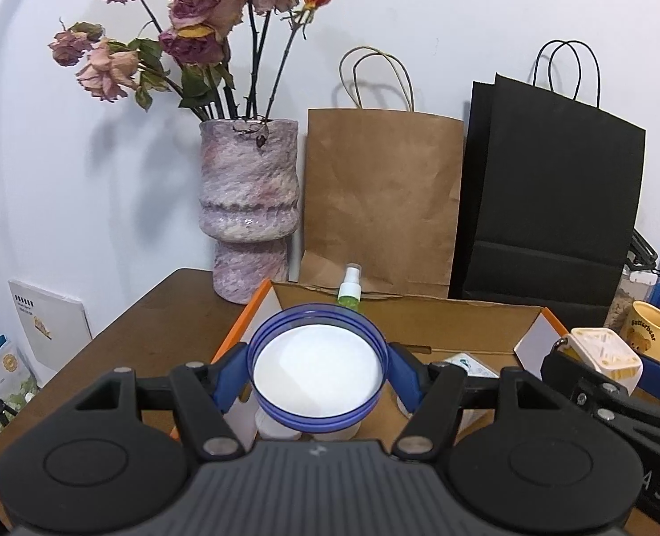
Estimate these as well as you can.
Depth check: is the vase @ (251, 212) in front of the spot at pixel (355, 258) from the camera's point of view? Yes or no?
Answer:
Yes
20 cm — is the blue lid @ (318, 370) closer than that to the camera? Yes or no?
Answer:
Yes
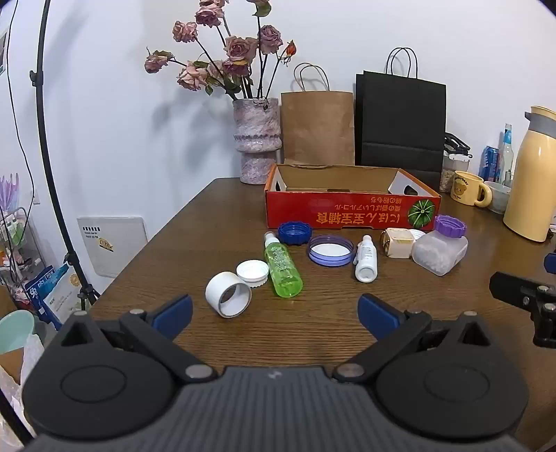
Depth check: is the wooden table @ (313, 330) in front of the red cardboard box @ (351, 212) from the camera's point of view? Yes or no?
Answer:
Yes
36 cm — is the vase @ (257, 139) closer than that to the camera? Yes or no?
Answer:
No
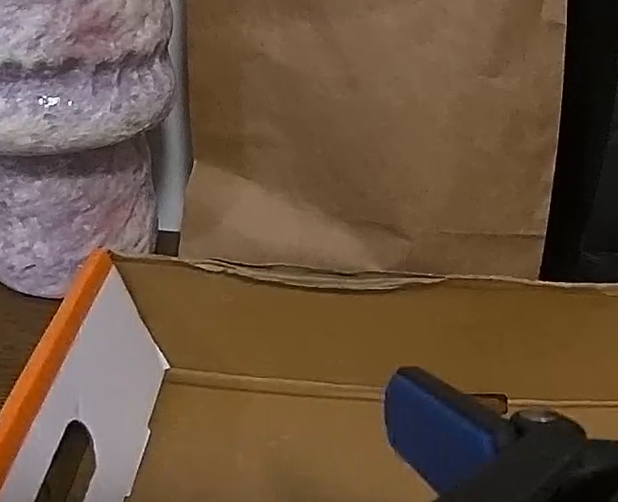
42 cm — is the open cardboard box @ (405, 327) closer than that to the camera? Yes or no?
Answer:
Yes
